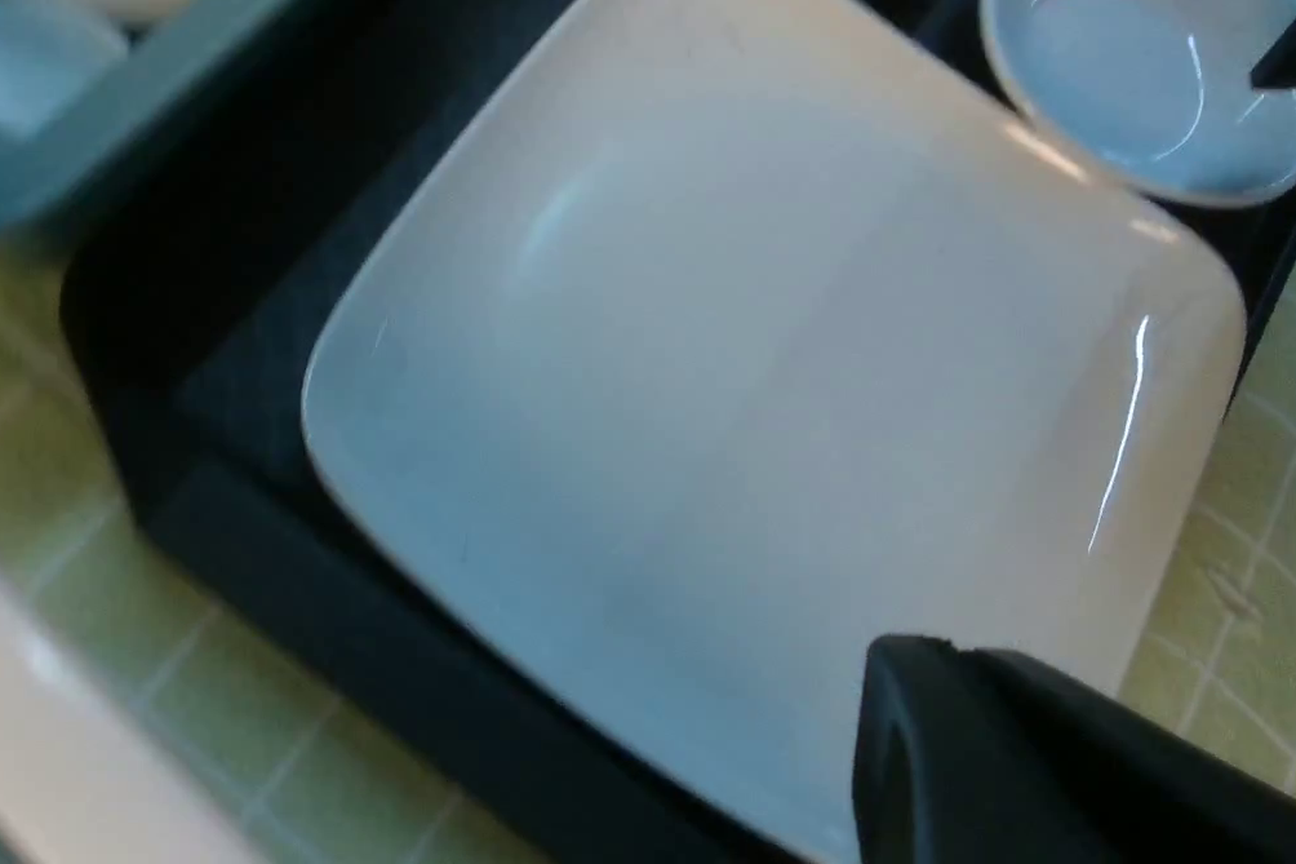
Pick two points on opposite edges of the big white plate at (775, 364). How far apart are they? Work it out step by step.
Physical size ≈ 24.5 cm
Edges: (439, 165), (1133, 645)
Size in the image = sqrt((1133 - 439)^2 + (645 - 165)^2) = 844 px
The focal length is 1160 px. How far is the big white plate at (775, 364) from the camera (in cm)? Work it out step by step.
Distance = focal length * physical size / size in the image = 1160 * 24.5 / 844 = 33.7 cm
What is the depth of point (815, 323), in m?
0.36
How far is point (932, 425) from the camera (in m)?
0.35
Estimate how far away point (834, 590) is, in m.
0.33
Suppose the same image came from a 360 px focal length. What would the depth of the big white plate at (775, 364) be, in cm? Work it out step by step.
Distance = focal length * physical size / size in the image = 360 * 24.5 / 844 = 10.5 cm
